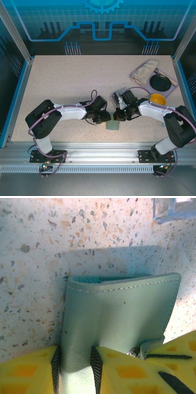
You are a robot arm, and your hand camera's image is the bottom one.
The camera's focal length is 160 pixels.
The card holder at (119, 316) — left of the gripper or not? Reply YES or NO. NO
